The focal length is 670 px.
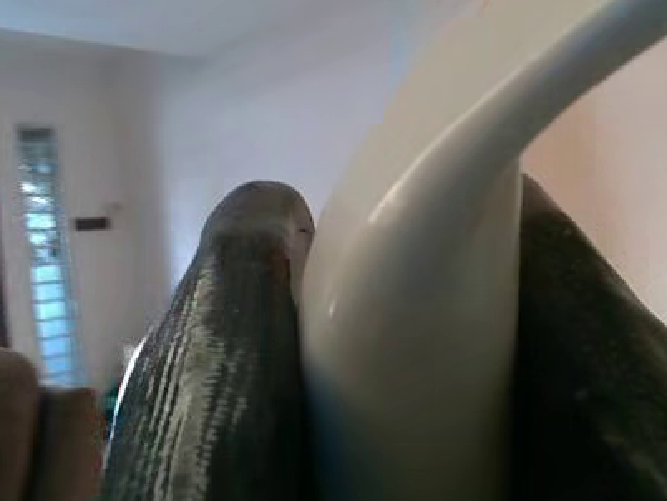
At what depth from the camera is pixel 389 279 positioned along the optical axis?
0.188ft

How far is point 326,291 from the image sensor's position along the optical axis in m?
0.061

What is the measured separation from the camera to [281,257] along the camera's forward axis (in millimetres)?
72

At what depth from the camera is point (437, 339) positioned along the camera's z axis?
59 mm

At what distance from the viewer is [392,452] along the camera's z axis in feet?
0.204

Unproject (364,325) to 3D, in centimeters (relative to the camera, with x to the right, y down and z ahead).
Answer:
(0.3, 0.6, 5.9)

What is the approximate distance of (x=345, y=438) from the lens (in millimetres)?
63

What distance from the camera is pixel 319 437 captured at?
0.064m

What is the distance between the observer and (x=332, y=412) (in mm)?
62

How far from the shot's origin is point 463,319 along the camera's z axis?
59 millimetres

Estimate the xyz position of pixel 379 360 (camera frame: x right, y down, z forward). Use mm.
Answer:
(4, 9, 60)

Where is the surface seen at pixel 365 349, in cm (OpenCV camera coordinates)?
(0.3, 0.8, 6.0)
